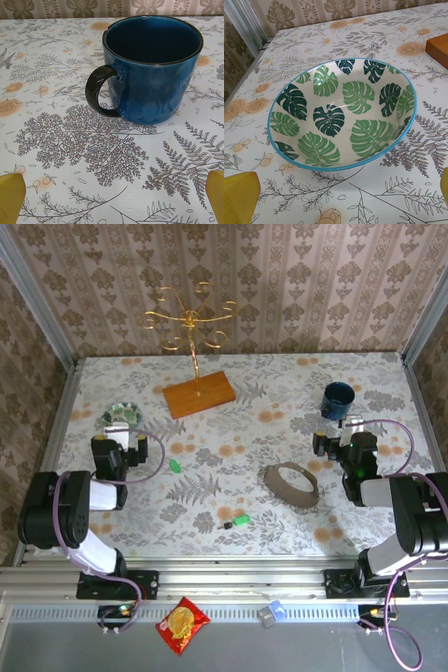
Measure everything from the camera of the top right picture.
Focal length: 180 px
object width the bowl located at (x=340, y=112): 12 cm
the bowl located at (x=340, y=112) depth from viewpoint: 20 cm
